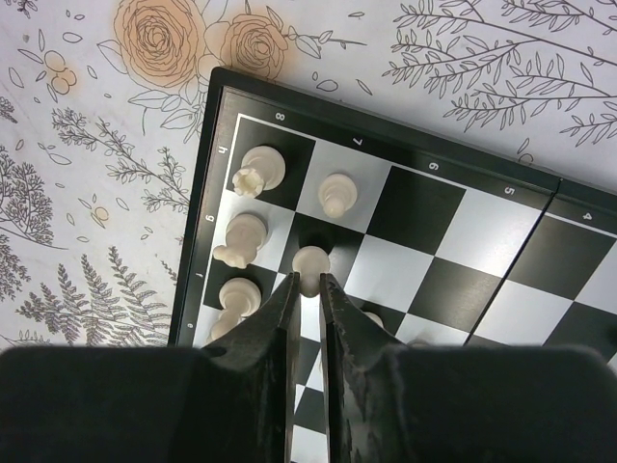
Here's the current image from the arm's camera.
### I need the distance from the fingertips to the cream-white pawn @ column 310, row 262. Reply in plain English.
About 1.2 cm.

